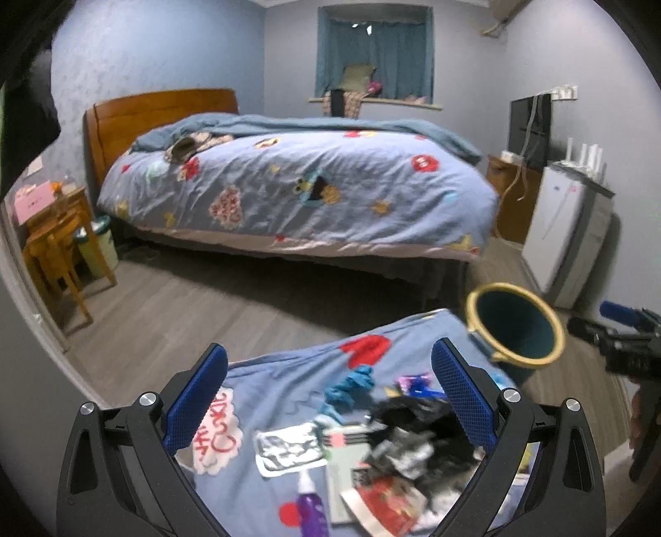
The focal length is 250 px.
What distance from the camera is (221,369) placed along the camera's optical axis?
0.105 metres

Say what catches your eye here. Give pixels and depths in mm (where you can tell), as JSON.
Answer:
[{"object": "silver foil wrapper", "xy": [287, 450], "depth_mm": 270}, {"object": "cartoon-print blanket", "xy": [285, 372], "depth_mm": 377}, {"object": "purple bottle", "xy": [311, 510]}, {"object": "red packet", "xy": [386, 502]}, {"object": "crumpled black plastic bag", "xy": [417, 430], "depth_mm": 217}]

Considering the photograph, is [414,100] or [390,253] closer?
[390,253]

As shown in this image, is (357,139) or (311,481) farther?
(357,139)

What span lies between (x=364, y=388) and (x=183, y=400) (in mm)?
303

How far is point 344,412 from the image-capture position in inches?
13.07

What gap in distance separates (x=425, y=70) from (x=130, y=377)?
3.702 metres

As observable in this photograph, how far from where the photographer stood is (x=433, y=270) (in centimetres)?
67.4

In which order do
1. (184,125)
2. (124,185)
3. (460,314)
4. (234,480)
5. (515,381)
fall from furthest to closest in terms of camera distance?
(184,125)
(124,185)
(460,314)
(515,381)
(234,480)

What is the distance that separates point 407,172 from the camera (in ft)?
1.993

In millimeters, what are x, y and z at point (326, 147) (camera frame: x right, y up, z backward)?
(-14, 382, -710)

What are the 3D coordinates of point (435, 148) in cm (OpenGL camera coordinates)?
(31.1, 37.0, -64.8)

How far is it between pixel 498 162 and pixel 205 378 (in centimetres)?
183.5

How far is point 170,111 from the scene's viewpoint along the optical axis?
1.517 m

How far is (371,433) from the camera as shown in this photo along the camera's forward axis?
0.254 m

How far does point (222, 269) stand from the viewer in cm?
103.6

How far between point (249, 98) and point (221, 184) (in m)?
2.647

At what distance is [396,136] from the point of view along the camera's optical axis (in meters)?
0.711
